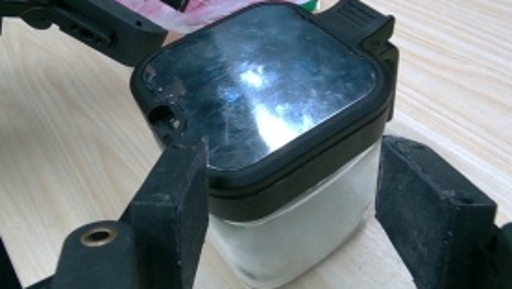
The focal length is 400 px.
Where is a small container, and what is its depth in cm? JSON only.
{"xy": [272, 84], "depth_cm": 13.0}
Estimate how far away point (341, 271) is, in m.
0.176
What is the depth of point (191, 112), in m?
0.127
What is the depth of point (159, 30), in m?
0.162
